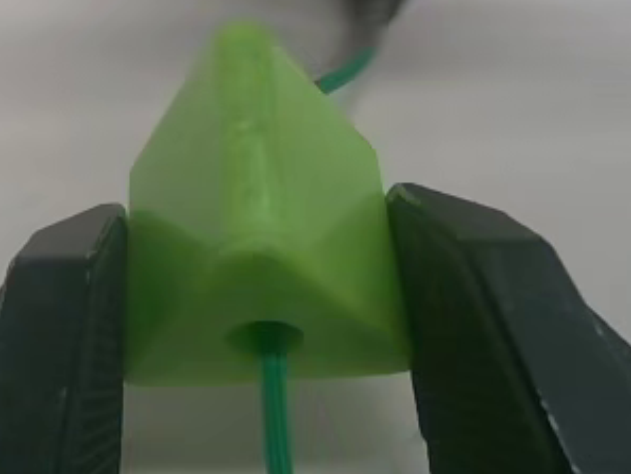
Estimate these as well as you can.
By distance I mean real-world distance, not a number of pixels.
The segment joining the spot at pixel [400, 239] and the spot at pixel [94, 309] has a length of 3.7 centimeters.
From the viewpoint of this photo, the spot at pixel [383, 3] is 15.7 centimeters away.
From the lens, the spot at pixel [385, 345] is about 9.0 centimeters away.
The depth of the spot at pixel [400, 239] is 9.6 centimeters.
